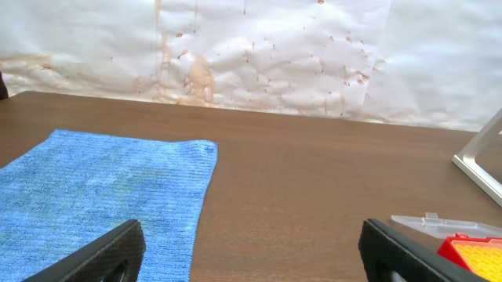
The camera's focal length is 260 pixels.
Q: Measure the sideways offset of the cloth seen at (x=91, y=181) from the jaws. Use metres. Answer in a sentence.
A: To be in line with the cloth seen at (x=91, y=181), the fingertips should slide 0.233 m left.
Q: Robot, how far forward along the gripper's pointing direction is the cloth seen at (x=91, y=181) from your fingertips (metres)? Answer in a sentence.
A: Along where the gripper points, the separation between its tips and the cloth seen at (x=91, y=181) is 0.211 m.
